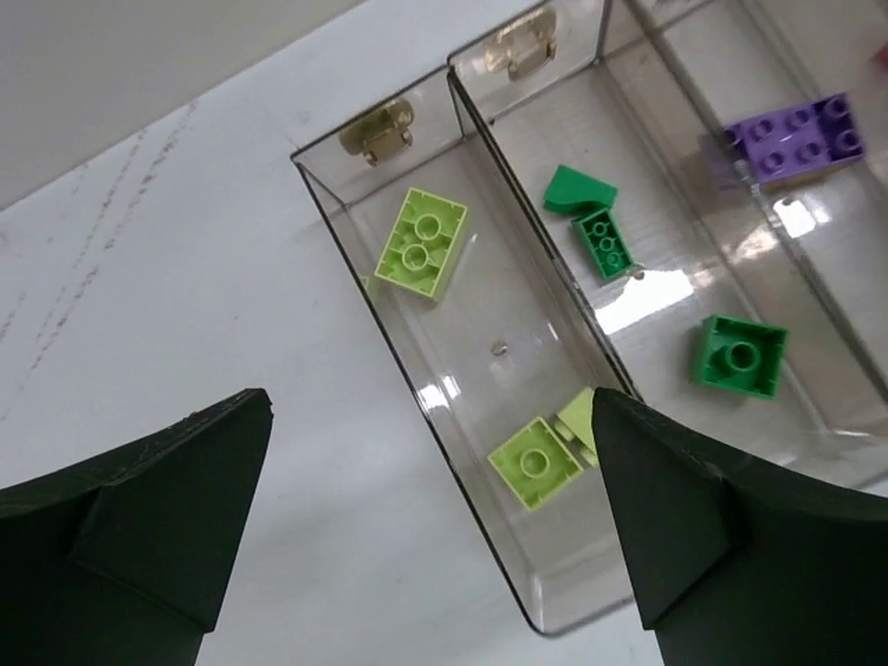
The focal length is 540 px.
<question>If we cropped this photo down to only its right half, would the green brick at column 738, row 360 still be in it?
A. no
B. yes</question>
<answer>B. yes</answer>
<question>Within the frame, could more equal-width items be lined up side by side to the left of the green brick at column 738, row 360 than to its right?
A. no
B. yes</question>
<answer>B. yes</answer>
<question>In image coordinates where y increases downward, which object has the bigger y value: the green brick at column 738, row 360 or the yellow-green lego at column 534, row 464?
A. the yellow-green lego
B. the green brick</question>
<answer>A. the yellow-green lego</answer>
